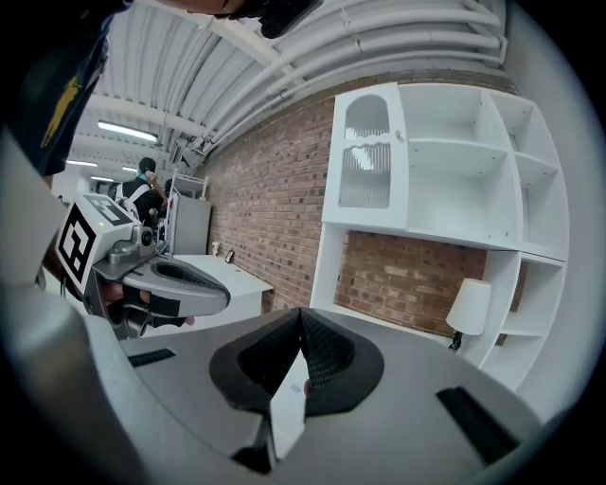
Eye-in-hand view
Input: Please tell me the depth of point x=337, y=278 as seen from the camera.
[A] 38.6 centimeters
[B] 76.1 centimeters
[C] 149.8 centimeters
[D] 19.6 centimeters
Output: B
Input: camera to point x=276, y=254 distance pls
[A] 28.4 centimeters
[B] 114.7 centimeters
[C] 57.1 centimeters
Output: B
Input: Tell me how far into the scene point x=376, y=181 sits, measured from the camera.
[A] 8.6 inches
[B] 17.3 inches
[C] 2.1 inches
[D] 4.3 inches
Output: B
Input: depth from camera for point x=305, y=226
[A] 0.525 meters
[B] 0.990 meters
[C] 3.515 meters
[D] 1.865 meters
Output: B
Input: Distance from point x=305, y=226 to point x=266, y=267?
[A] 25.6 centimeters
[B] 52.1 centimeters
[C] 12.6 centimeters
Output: B
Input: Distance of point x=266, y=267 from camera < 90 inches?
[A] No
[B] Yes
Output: B
